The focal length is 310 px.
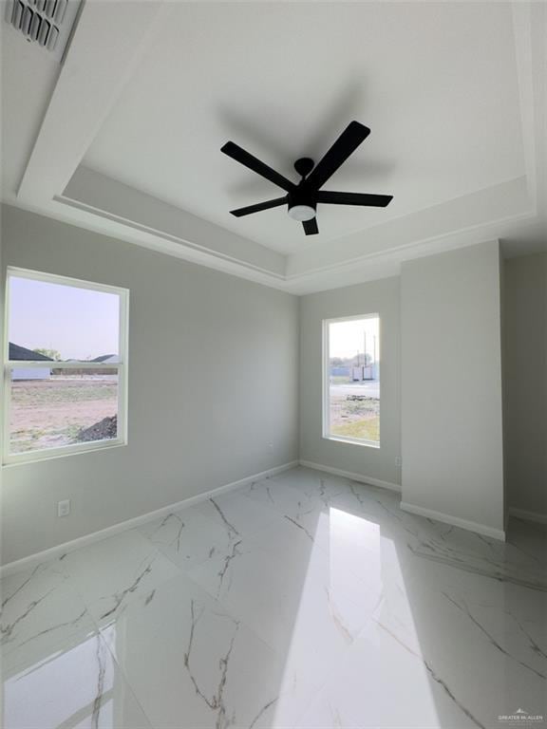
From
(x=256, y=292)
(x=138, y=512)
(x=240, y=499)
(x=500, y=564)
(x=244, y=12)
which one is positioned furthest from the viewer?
(x=256, y=292)

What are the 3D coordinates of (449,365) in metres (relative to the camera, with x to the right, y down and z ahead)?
(1.65, 0.01, 2.93)

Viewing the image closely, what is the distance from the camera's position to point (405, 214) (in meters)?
2.89

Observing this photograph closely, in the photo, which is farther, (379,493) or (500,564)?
(379,493)

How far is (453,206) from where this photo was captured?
8.66 feet

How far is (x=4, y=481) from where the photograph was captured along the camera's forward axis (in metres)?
2.19

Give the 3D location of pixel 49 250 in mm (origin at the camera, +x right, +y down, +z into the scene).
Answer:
(-1713, -876, 2391)

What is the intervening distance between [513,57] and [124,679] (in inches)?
134

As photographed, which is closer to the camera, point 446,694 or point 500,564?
point 446,694

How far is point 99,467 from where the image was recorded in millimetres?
2633

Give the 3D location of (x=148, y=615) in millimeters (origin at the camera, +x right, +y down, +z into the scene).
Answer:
(-729, 1466, 1821)

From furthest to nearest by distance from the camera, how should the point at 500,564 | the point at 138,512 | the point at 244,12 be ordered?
the point at 138,512
the point at 500,564
the point at 244,12

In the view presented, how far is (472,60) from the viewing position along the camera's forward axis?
4.80 ft

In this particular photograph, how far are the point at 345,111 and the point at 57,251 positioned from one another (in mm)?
2253

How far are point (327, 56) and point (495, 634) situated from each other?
3.06 meters

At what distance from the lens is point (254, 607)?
6.20ft

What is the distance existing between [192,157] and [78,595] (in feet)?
9.75

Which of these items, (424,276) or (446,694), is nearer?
(446,694)

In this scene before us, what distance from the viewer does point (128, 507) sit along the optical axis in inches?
110

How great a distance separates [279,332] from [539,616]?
3.47 metres

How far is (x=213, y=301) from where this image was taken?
11.5 feet

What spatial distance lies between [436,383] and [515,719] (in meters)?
2.21

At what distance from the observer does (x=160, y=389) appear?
3.04 meters
